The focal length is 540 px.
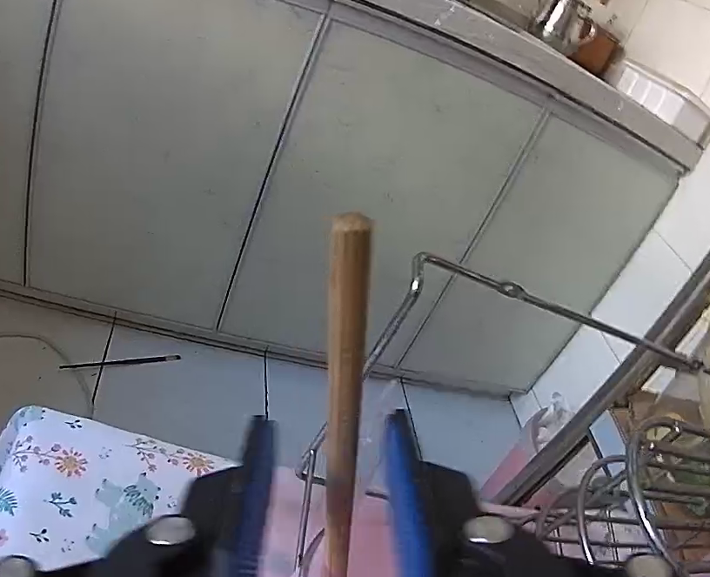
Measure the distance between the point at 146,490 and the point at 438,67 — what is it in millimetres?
702

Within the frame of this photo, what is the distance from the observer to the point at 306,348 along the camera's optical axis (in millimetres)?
1094

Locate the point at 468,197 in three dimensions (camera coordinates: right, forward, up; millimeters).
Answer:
(199, 913, 159)

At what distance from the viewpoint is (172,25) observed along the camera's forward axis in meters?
0.662

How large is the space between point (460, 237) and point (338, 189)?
0.813 ft

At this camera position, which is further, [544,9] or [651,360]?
[544,9]

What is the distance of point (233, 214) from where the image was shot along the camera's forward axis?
0.872 meters

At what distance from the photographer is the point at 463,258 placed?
99.8cm

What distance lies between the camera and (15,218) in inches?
31.64

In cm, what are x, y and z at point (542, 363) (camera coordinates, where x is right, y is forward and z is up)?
(45.3, 123.0, -17.9)

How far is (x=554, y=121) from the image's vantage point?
0.838 metres

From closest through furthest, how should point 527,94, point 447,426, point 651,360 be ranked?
point 651,360 → point 527,94 → point 447,426

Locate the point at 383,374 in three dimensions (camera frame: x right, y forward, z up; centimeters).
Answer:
(6.3, 117.6, -19.0)

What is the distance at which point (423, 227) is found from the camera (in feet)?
3.083

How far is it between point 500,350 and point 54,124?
100.2cm

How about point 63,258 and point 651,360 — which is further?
point 63,258

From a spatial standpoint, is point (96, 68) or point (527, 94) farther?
point (527, 94)

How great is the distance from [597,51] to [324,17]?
0.707 m

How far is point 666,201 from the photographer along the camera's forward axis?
3.197 ft

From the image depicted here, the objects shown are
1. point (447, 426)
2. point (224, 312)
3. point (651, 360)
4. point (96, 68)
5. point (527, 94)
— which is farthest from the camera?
point (447, 426)

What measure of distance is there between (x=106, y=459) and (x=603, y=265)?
1.034 m

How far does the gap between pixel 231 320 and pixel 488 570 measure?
980 millimetres

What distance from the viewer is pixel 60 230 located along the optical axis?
836mm
